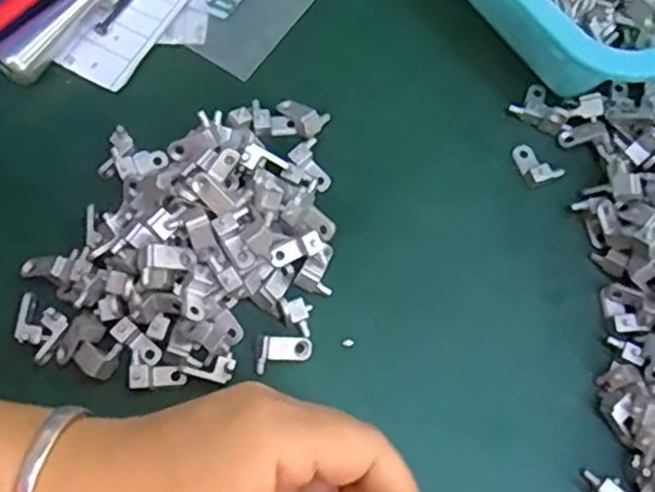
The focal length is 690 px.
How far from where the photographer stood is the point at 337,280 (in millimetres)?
315

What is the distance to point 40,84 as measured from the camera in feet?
1.12

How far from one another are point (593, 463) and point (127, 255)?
22.1 centimetres

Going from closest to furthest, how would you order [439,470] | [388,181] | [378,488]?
[378,488], [439,470], [388,181]

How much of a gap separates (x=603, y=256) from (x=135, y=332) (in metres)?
0.22

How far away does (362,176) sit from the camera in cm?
33.5

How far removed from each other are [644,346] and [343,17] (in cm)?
22.0

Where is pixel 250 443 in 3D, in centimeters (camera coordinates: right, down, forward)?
(-2.4, 6.1, 21.3)

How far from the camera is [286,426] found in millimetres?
217

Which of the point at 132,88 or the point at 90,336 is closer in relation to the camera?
the point at 90,336

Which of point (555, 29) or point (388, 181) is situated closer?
point (555, 29)

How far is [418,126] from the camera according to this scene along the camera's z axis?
346 mm

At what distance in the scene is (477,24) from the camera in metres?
0.36

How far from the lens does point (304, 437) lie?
0.22 metres

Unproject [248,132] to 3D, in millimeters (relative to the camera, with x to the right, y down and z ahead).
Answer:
(-38, -54, 328)

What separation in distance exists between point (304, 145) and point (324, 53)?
2.36 inches

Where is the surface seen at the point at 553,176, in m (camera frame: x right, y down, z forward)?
(0.108, -0.034, 0.331)

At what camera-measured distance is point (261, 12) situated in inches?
14.13

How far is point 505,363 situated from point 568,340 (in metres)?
0.03

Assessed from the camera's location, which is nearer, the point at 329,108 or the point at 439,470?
the point at 439,470

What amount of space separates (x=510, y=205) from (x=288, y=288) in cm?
11.5

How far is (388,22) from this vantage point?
366 mm

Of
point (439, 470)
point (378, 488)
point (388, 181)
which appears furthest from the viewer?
point (388, 181)
